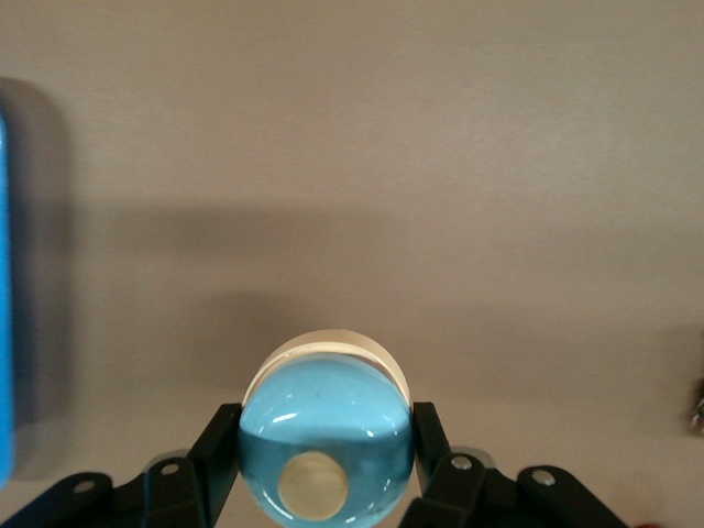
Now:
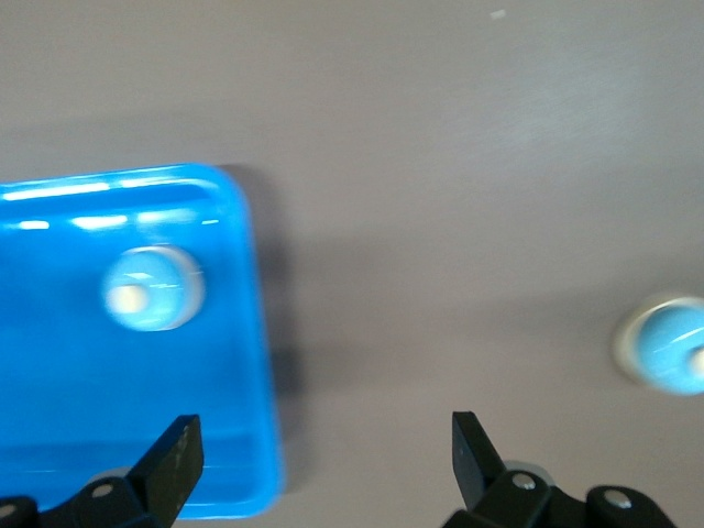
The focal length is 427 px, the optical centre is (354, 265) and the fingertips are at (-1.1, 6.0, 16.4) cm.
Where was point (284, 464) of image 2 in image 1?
[11, 452]
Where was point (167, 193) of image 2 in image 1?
out of view
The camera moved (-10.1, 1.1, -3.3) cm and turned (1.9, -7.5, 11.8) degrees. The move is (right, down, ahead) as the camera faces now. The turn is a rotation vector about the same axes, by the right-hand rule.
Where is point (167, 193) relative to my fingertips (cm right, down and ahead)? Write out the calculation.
In image 1: out of view, so can't triangulate
Estimated depth ≈ 29.5 cm
Right of the camera = (x − centre x) × depth / focal length = (167 − 354) × 29.5 / 427 = -12.9 cm
Down from the camera = (y − centre y) × depth / focal length = (193 − 265) × 29.5 / 427 = -5.0 cm
Offset = (right, down, depth) − fingertips = (-12.9, -5.0, 29.5) − (-1.1, 6.0, 16.4) = (-11.8, -11.0, 13.1) cm
Is that point where the fingertips would close? no
